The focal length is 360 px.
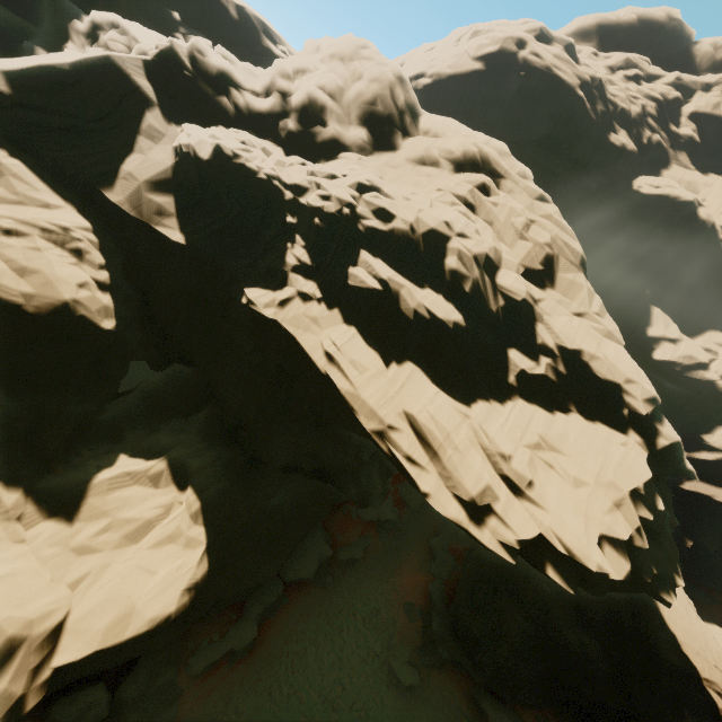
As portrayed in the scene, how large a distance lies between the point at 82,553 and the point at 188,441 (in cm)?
548

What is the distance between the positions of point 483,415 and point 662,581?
347 inches

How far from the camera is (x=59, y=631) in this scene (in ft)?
37.1

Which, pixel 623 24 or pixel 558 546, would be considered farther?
pixel 623 24

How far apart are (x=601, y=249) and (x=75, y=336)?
63550 millimetres

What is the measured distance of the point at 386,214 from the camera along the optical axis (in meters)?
17.0

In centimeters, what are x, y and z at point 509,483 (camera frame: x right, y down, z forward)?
(536, 442, 1305)

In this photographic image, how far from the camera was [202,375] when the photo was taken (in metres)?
19.4

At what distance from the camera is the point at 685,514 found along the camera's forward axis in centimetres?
4438

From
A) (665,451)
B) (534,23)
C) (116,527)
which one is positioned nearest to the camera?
(116,527)

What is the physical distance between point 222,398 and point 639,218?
6288 cm

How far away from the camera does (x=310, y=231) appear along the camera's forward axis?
18188mm

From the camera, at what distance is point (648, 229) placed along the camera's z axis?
52.9 metres

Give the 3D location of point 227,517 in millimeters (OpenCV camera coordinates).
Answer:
(-6099, 7128, 16469)

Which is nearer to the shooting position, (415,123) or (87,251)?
(87,251)

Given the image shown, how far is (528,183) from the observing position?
20.5 meters

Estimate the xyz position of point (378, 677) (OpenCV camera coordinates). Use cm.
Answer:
(93, 1691, 1930)

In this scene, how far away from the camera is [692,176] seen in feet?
190

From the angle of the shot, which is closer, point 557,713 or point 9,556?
point 9,556

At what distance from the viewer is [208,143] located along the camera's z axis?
17.6 meters

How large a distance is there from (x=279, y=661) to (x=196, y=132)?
87.1ft

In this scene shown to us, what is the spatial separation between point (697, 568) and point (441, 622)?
4302cm

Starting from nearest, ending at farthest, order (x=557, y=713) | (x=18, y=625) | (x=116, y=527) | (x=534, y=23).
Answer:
(x=18, y=625) → (x=116, y=527) → (x=557, y=713) → (x=534, y=23)
